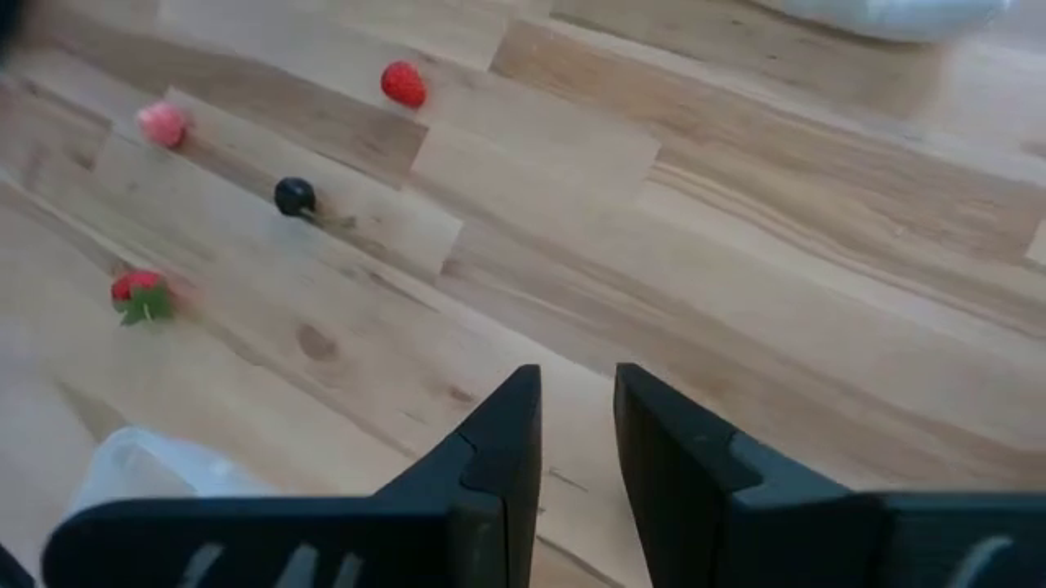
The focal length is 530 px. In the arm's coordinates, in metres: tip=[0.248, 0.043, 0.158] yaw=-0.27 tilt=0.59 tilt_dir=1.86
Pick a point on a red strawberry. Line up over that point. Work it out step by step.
Red strawberry: pixel (401, 79)
Going straight down, the gripper lands at: (669, 375)
Error right in the image ≈ -0.153 m
Error up in the image ≈ 0.178 m
Image right, in the arm's axes = (cos(yaw), sin(yaw)) = (cos(-0.27), sin(-0.27)) = (0.964, -0.267)
Image up, in the arm's axes = (-sin(yaw), cos(yaw)) = (0.267, 0.964)
Move = error right * image right + error up * image up = -0.153 * (0.964, -0.267) + 0.178 * (0.267, 0.964) = (-0.100, 0.212) m
Target = tip + move = (0.248, 0.043) + (-0.100, 0.212) = (0.148, 0.255) m
Length of the move = sqrt((-0.100)^2 + 0.212^2) = 0.234 m
Lined up already (within 0.02 m)? 0.234 >= 0.02, so no
